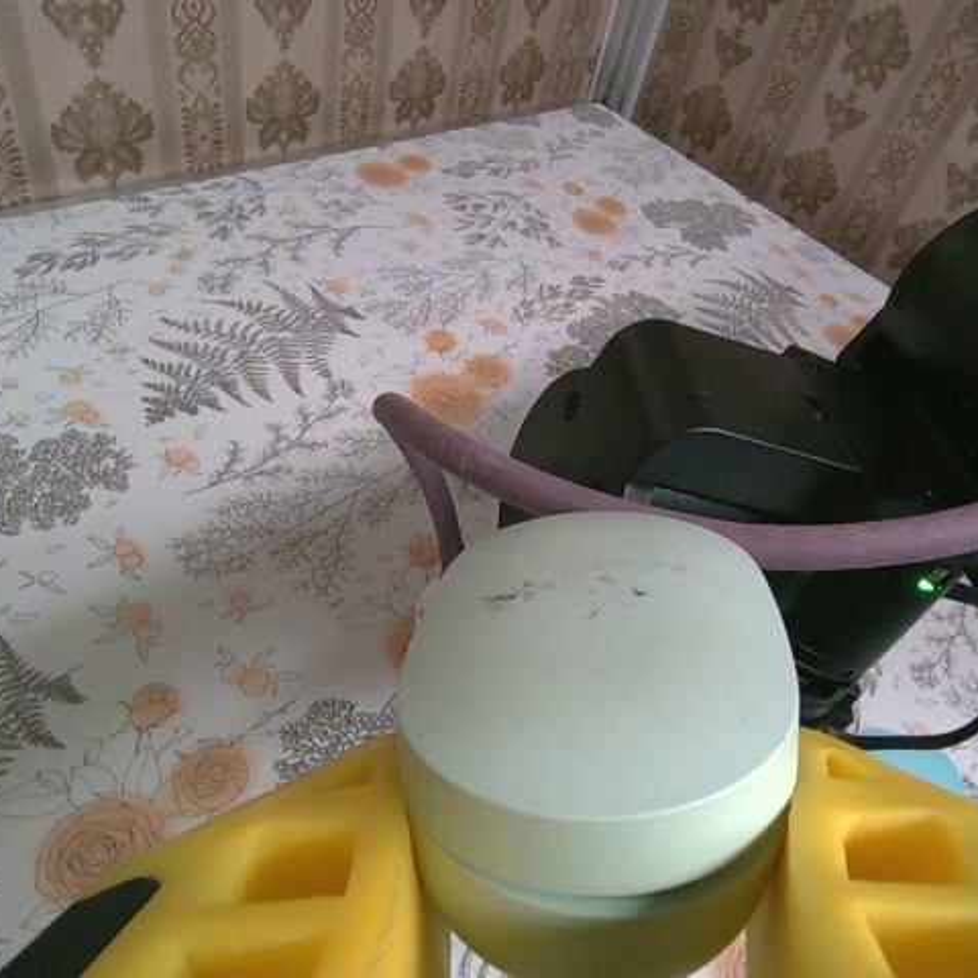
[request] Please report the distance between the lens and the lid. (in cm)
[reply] I'd estimate 7.0 centimetres.
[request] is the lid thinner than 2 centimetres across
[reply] no
